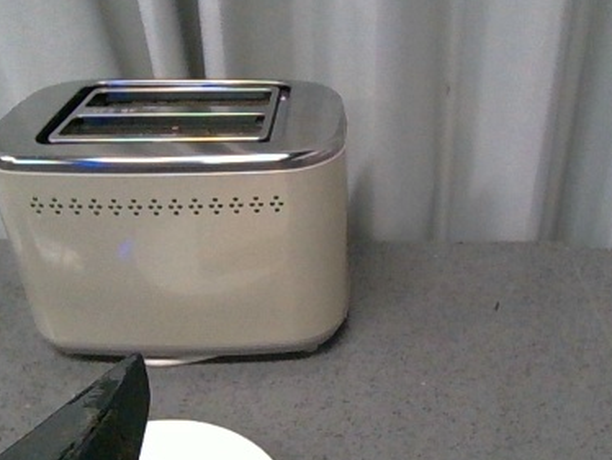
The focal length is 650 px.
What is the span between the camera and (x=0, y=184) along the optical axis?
44.1 centimetres

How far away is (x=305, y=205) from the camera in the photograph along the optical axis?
0.443m

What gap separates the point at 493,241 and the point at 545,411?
0.246 meters

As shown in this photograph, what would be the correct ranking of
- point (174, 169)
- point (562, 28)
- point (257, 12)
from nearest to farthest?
point (174, 169), point (562, 28), point (257, 12)

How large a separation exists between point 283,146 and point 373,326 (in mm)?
195

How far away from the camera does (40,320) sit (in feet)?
1.675

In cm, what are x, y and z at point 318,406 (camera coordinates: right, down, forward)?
(0.9, 12.9, 47.7)

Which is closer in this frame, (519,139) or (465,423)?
(465,423)

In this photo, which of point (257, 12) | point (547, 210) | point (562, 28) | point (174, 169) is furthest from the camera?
point (547, 210)

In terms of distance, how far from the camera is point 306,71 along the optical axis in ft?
2.100

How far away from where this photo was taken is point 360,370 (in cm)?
50.5

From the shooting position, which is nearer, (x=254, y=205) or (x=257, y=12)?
(x=254, y=205)

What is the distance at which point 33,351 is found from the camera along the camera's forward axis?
54.8 cm

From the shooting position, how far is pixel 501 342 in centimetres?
52.3

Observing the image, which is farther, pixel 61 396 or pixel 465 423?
pixel 61 396

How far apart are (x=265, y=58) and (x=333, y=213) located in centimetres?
23.2

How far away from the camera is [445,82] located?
62.2cm

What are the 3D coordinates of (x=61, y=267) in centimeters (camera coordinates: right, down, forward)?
(-17.3, 2.7, 47.4)

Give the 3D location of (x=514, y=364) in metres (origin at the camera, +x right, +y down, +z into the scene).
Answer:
(0.163, 0.105, 0.501)

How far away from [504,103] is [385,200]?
149mm

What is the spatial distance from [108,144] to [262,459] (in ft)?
0.748

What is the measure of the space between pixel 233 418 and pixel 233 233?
13.5 centimetres

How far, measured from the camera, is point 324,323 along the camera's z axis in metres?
0.507
